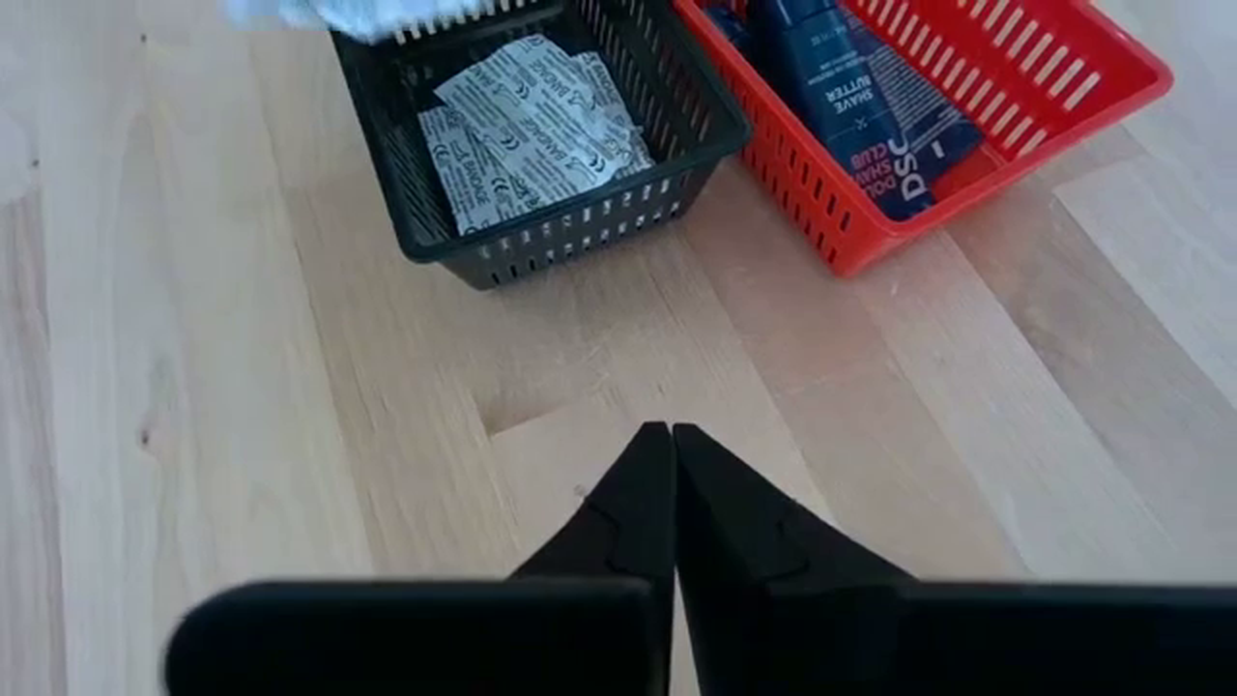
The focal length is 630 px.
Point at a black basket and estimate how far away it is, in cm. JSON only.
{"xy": [685, 113], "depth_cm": 22.0}
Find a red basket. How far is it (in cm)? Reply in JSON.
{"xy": [1033, 60], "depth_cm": 22.3}
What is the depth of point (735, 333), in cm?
22.5
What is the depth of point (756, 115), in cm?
20.5
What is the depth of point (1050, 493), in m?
0.200
